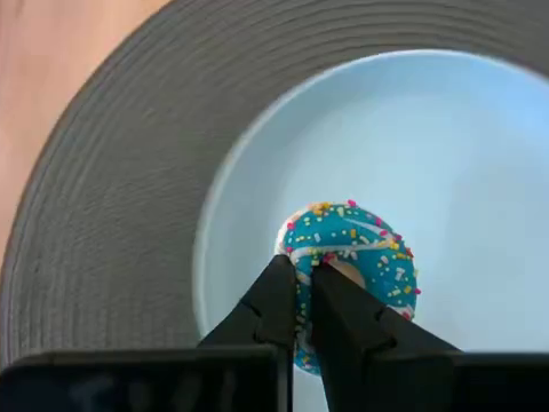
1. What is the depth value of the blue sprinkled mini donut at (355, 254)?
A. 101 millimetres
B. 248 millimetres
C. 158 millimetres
A
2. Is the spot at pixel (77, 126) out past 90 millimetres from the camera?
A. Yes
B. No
A
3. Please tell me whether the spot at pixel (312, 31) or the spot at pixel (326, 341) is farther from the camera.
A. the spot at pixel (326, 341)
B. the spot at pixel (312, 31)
B
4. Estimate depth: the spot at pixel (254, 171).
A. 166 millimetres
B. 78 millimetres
A
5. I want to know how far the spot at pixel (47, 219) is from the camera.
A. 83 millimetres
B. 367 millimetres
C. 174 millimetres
C
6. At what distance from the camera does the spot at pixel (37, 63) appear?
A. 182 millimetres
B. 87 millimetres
A
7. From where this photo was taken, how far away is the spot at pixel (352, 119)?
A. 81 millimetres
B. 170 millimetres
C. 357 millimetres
B
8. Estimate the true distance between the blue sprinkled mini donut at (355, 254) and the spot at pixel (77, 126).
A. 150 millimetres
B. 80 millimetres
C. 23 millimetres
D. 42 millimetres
A
